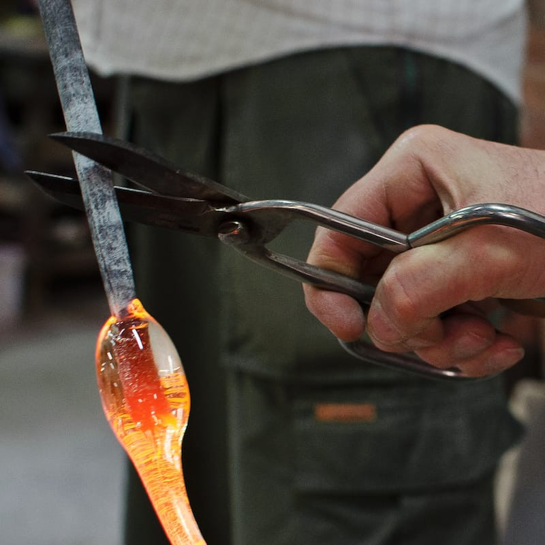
I want the one farther from the camera, the orange fabric label or the tong blade at (146, 167).
the orange fabric label
Which is farther away in this picture, pixel (469, 267) or pixel (539, 445)?
pixel (539, 445)
Next: depth of pixel (193, 74) minus depth of pixel (110, 353). Report lengths in inches.
12.7 inches
Give an estimate of the distance between the tong blade at (146, 167) and the orange fabric label at (345, 412). Report lengths in inches.
14.2 inches
